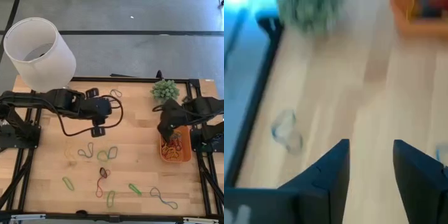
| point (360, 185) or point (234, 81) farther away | Point (234, 81) |
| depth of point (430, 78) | 38.2 centimeters |
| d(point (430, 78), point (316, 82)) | 24.2 centimeters |
